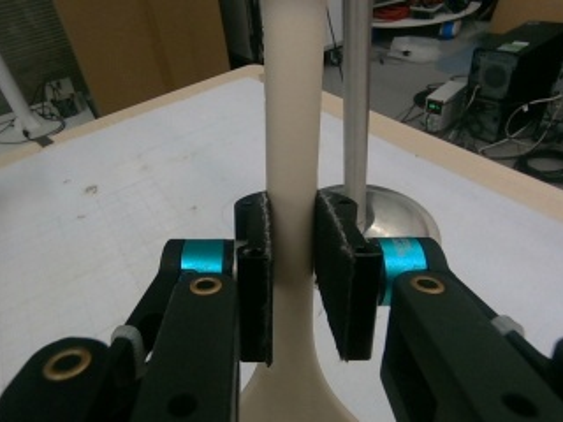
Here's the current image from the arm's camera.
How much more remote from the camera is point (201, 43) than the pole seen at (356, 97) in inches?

66.2 inches

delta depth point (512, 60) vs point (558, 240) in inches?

42.1 inches

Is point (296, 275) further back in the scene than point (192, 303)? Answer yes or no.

Yes

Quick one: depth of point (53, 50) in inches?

90.6 inches

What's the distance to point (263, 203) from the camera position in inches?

4.0 inches

